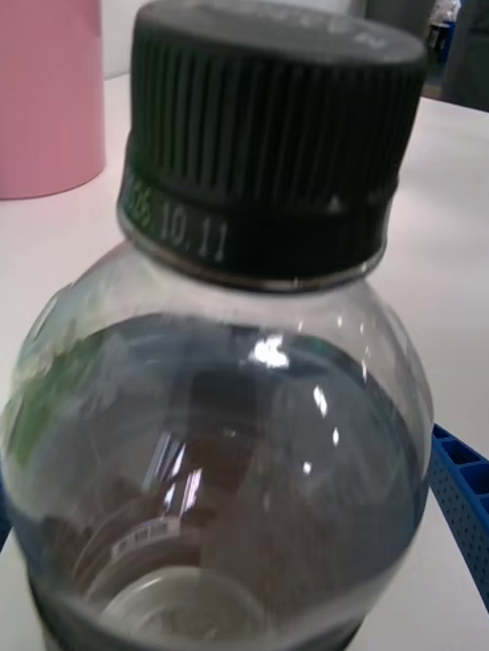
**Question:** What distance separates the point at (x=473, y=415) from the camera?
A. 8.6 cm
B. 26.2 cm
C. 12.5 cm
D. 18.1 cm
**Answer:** B

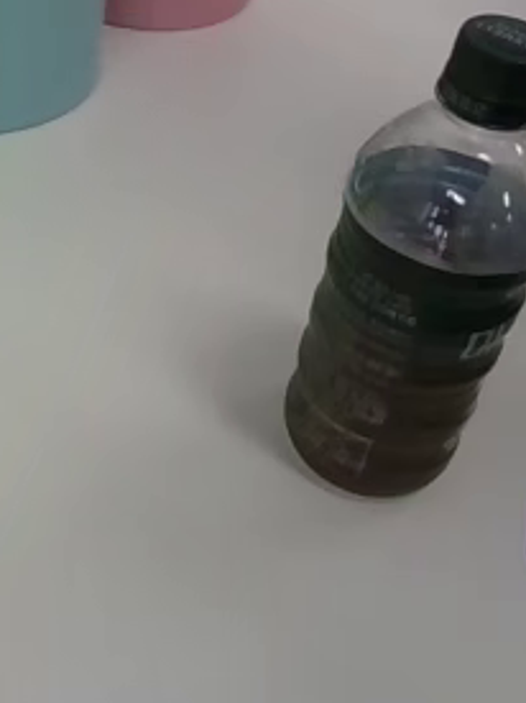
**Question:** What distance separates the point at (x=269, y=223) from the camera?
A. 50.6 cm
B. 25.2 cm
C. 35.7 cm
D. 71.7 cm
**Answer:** A

